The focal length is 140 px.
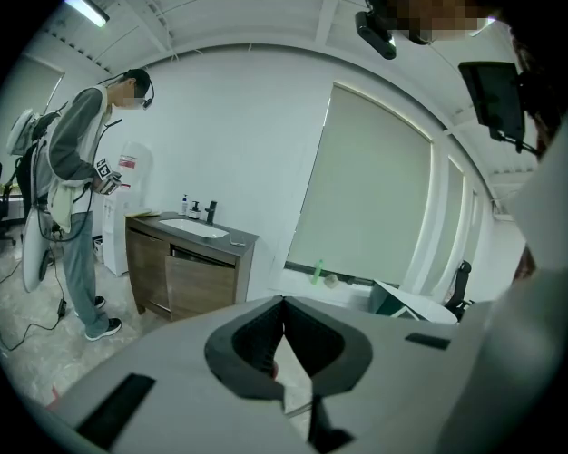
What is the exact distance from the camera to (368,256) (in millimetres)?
1295

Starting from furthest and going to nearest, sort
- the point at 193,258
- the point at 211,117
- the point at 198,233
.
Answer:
the point at 211,117
the point at 198,233
the point at 193,258

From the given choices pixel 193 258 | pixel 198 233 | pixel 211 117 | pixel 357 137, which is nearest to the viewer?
pixel 193 258

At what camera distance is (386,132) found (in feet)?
3.751

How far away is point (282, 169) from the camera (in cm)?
100.9

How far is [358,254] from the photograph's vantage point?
128.7 centimetres

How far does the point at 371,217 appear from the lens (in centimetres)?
124.7

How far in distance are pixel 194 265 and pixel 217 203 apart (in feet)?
1.953

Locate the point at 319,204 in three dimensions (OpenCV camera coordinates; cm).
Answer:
(32.8, -20.8, 122.7)

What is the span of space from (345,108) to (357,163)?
639 millimetres

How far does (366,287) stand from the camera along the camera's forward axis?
1.360 metres

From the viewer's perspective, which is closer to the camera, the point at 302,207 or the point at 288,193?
the point at 288,193

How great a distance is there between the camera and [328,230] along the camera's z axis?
1.254 meters

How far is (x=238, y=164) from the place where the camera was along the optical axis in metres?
0.990

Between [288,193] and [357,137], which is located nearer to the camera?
[288,193]

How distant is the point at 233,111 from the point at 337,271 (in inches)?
70.07

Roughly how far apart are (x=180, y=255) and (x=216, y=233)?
25.7 cm

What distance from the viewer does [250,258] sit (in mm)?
973

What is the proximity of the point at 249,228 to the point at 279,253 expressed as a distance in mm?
307

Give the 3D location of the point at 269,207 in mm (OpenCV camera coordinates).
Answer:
(-115, -146, 1038)

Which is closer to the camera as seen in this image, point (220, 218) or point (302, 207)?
point (220, 218)

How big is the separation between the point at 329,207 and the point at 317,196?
156 mm

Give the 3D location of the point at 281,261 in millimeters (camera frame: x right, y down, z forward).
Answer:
(-18, 281, 1093)
